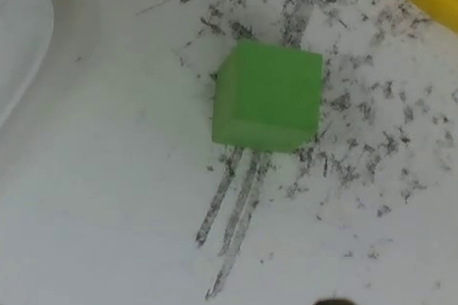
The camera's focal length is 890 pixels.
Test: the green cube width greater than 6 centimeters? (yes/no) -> No.
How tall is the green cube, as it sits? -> About 3.6 centimeters.
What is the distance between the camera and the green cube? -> About 35.2 centimeters.
